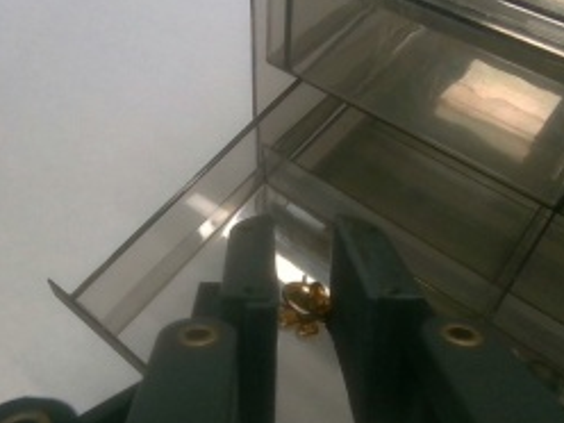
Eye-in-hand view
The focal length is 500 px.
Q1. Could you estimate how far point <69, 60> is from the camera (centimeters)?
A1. roughly 24.7 cm

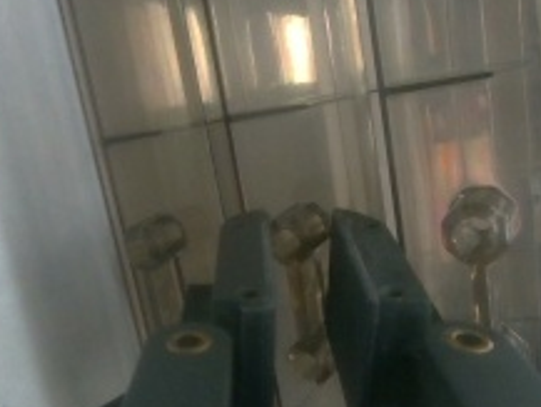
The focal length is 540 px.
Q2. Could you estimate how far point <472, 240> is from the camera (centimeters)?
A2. roughly 8.5 cm

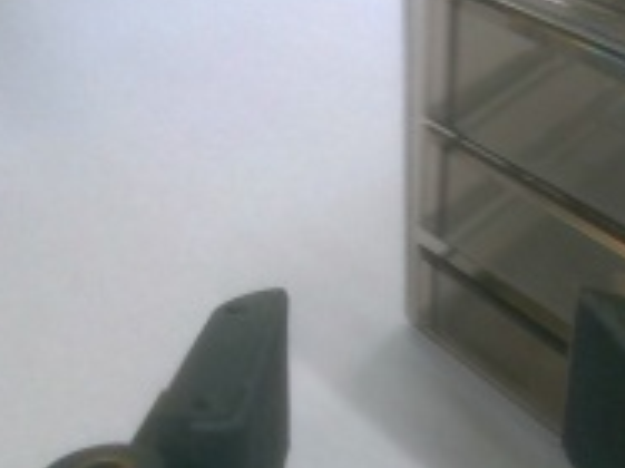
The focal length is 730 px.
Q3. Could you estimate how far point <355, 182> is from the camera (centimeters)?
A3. roughly 25.4 cm

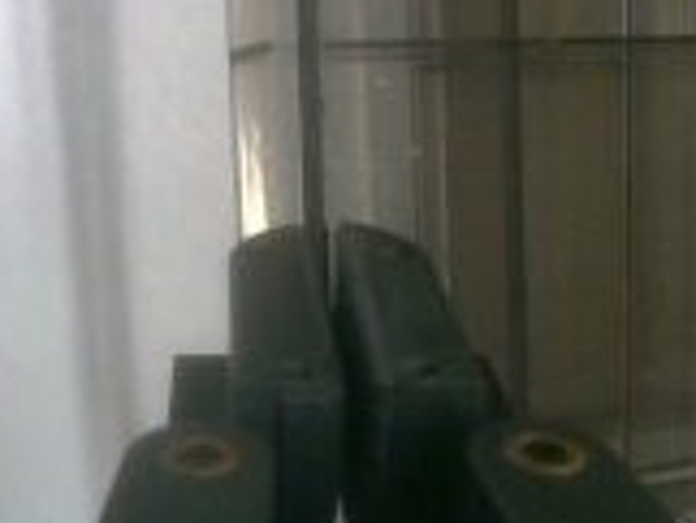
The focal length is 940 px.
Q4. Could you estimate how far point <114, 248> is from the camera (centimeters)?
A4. roughly 16.5 cm

